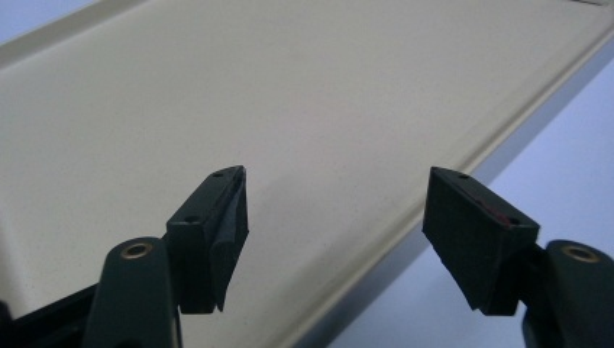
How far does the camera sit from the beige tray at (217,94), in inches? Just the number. 9
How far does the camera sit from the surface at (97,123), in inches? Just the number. 9
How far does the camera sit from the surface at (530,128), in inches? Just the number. 8
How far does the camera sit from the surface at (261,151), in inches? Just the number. 8
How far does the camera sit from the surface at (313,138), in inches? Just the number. 8
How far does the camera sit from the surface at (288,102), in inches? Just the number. 9
